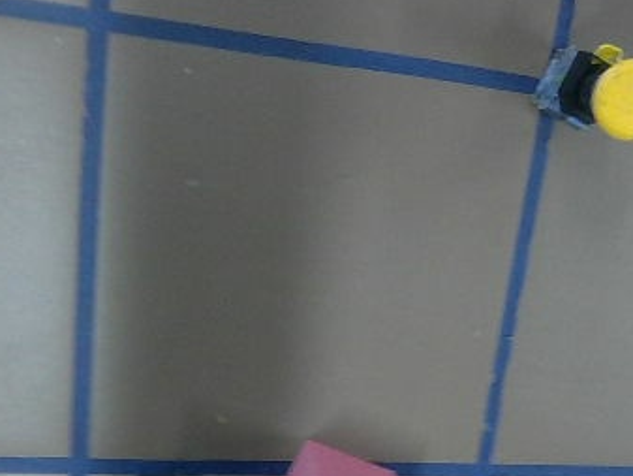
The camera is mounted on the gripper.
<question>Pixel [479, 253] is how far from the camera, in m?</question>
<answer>0.497</answer>
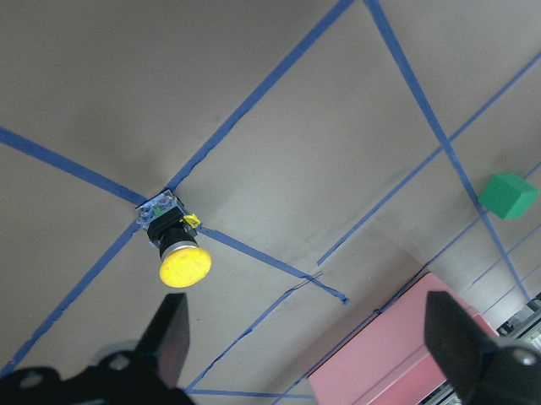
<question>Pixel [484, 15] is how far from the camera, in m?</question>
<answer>0.368</answer>
